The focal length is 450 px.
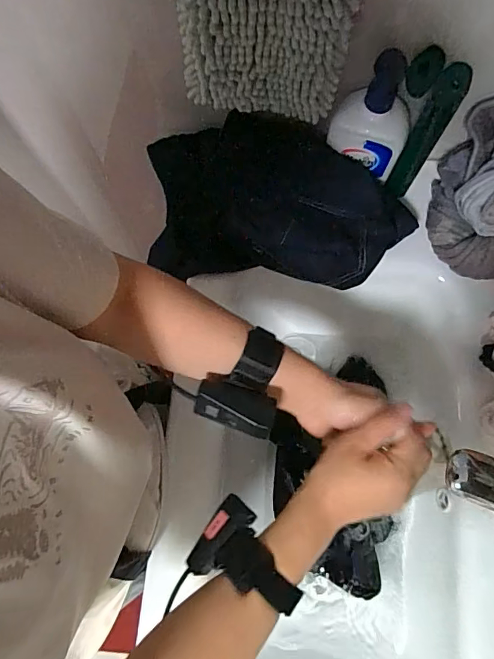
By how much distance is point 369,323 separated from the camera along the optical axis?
634 mm

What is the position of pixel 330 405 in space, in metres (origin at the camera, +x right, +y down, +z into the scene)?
(0.076, 0.069, 0.405)

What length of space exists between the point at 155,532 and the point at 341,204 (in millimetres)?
443

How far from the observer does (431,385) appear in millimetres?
614

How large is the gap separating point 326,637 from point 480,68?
69.4 centimetres

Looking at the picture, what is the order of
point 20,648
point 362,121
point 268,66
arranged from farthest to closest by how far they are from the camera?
point 362,121
point 268,66
point 20,648

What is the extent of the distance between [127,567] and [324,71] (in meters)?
0.516

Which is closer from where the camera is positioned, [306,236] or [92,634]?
[92,634]

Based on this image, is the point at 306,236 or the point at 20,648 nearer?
the point at 20,648

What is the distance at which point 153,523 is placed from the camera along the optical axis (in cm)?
46.9

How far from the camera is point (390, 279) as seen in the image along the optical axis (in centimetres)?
60.1

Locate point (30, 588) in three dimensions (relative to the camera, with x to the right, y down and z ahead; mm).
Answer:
(-120, 143, 247)

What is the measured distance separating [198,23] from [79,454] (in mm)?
373

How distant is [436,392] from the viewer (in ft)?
2.006

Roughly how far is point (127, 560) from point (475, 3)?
609mm

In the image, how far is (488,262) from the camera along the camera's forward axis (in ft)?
1.730

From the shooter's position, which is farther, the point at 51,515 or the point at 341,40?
the point at 341,40

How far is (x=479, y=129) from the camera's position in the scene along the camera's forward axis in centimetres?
49.7

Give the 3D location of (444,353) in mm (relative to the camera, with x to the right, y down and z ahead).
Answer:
(266, 32, 601)

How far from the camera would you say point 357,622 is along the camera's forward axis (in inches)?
22.85

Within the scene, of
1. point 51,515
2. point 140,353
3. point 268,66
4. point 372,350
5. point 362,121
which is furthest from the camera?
point 372,350

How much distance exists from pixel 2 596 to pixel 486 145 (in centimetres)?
58.5

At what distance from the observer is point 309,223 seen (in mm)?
578
